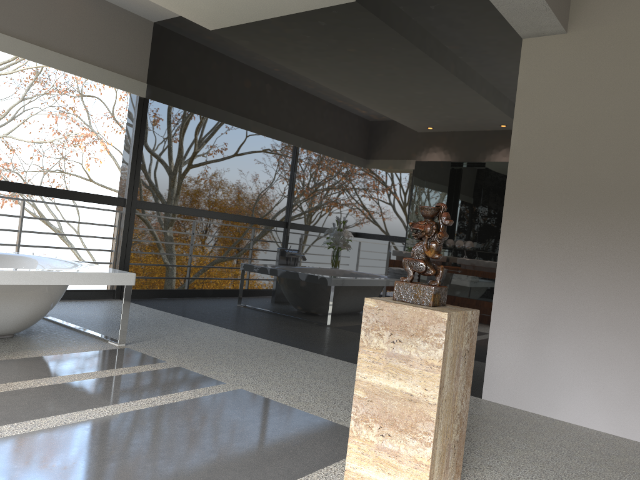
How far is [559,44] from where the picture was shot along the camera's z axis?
3.41 m

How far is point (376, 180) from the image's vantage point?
4.12 m

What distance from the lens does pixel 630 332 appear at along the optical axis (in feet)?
10.0

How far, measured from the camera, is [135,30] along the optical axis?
19.0 feet

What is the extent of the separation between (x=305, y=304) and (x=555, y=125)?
2.24m

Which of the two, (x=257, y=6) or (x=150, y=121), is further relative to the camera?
(x=150, y=121)

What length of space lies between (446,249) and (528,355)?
0.85 m

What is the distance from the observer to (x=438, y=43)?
390 centimetres

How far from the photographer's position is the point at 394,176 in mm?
4036

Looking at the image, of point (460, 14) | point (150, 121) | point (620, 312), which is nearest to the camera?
point (620, 312)

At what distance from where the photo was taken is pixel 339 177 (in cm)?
433

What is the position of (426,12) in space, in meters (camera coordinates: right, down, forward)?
(0.77, -1.60, 3.98)

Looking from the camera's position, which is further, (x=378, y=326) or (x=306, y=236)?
(x=306, y=236)

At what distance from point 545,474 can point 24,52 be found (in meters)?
5.14

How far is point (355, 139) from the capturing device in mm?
4266

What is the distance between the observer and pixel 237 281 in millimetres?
4906

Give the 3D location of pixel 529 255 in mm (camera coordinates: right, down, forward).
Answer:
(1293, 129, 3417)

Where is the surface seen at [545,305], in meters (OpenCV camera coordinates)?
(1.36, 0.43, 3.34)

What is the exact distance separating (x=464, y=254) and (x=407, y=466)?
2024 mm

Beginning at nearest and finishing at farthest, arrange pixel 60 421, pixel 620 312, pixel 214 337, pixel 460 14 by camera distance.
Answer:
1. pixel 60 421
2. pixel 620 312
3. pixel 460 14
4. pixel 214 337

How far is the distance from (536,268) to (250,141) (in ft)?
8.85

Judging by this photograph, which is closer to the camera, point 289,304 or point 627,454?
point 627,454

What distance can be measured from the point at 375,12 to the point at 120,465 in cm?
358
